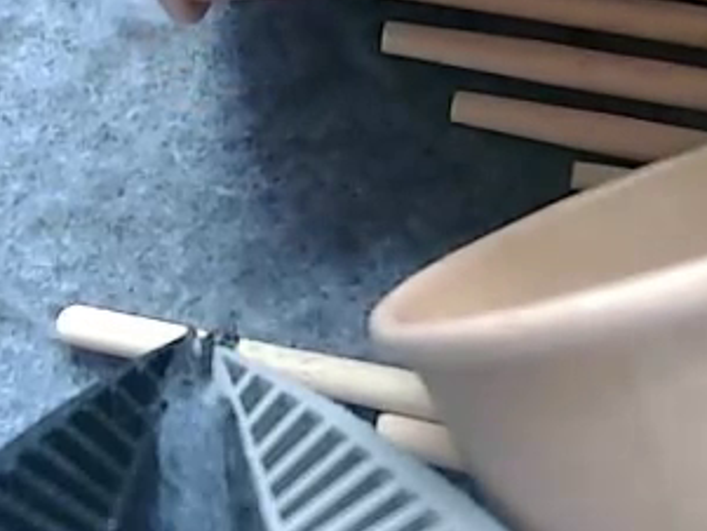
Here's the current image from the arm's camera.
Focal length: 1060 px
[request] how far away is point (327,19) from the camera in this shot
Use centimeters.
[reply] 14.4 cm
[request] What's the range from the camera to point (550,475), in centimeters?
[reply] 8.5 cm
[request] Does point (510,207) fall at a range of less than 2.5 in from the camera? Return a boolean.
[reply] False
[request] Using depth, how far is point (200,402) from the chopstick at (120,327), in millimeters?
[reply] 14 mm
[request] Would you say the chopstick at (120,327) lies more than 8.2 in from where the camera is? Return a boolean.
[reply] False
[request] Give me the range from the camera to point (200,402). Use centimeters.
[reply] 13.8 cm
